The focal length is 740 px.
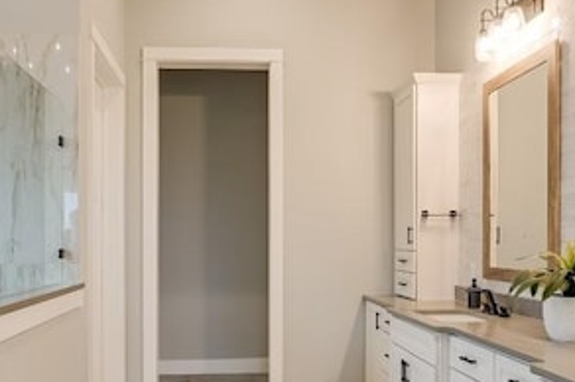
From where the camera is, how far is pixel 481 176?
4.25 meters

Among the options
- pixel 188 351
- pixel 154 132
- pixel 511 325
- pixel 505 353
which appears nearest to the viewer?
pixel 505 353

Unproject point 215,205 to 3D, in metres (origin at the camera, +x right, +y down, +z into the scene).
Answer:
(-0.67, 0.15, 7.06)

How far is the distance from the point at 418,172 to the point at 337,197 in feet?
2.57

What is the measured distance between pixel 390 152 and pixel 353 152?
272 mm

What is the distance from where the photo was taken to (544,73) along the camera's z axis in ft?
11.2

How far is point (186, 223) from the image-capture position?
703 cm

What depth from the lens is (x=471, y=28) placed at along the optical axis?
4.59m

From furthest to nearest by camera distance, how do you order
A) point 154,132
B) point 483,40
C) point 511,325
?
point 154,132
point 483,40
point 511,325

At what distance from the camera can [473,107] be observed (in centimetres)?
444

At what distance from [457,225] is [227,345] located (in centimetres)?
307

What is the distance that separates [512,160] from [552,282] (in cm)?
128

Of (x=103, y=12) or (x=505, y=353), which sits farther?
(x=103, y=12)

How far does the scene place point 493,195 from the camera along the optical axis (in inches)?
159

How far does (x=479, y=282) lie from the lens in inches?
165

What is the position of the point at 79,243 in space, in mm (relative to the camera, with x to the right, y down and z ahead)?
(-1034, 270, 3790)

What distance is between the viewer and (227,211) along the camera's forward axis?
23.2 ft

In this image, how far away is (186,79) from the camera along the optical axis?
7.10 metres

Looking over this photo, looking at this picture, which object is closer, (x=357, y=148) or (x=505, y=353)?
(x=505, y=353)

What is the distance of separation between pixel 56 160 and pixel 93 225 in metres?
1.00

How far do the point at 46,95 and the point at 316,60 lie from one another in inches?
90.8

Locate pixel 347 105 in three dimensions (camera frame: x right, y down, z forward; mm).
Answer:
(440, -606, 5366)

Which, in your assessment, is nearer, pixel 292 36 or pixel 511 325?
pixel 511 325
